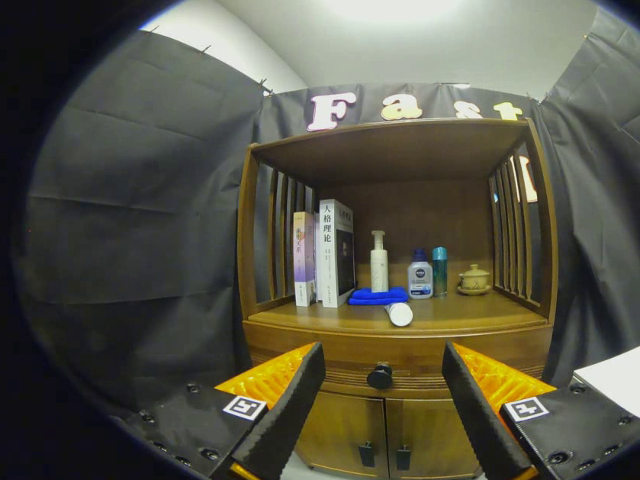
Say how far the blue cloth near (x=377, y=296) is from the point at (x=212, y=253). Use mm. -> 758 mm
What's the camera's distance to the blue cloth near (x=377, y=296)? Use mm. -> 619 mm
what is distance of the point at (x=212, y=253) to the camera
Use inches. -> 40.6 in
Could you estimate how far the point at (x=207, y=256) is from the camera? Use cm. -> 101.6 cm
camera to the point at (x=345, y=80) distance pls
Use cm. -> 210.7 cm
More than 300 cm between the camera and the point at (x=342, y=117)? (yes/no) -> no
